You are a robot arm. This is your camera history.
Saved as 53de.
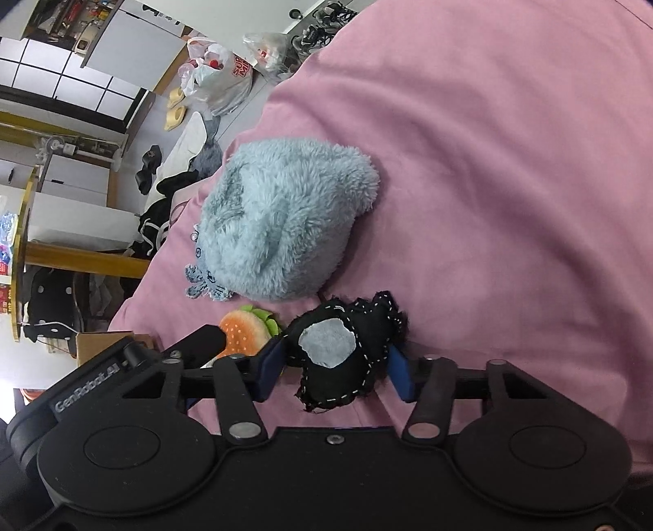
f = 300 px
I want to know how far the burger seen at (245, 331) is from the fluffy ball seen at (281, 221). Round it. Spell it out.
nine centimetres
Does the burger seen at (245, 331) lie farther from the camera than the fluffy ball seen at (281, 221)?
yes
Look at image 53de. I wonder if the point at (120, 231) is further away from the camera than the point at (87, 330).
yes
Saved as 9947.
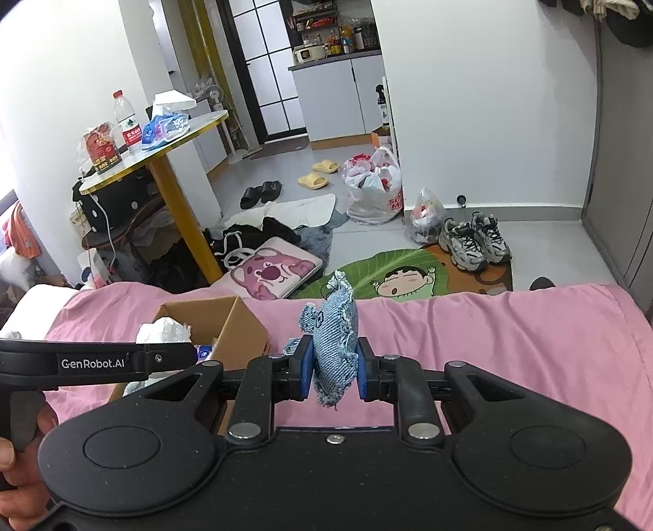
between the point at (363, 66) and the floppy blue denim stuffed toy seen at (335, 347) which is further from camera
the point at (363, 66)
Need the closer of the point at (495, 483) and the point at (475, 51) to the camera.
the point at (495, 483)
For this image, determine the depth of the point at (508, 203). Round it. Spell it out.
one hundred twenty-one centimetres
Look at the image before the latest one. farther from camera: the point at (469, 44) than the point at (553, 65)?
yes
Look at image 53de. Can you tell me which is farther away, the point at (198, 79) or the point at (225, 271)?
the point at (198, 79)
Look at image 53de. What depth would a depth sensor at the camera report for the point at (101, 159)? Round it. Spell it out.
two hundred seven centimetres
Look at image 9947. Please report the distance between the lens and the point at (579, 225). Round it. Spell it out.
one hundred nine centimetres
